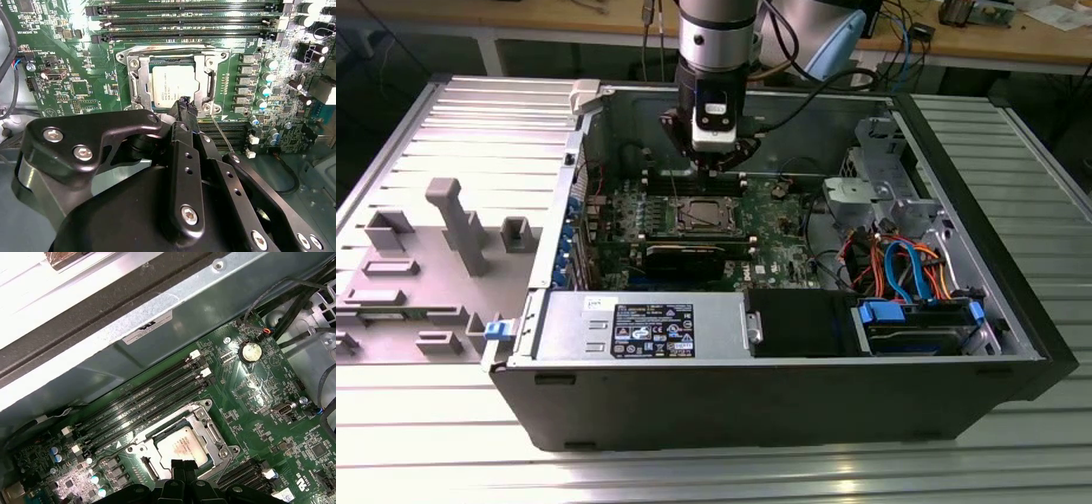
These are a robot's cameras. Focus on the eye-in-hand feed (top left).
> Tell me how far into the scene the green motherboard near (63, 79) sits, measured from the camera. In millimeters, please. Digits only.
202
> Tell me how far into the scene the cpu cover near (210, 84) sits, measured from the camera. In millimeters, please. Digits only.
202
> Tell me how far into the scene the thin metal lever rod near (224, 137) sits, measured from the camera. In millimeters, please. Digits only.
232
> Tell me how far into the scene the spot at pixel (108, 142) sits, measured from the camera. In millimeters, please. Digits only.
89
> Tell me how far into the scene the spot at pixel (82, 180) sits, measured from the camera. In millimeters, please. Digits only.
68
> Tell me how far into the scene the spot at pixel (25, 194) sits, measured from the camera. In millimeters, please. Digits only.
75
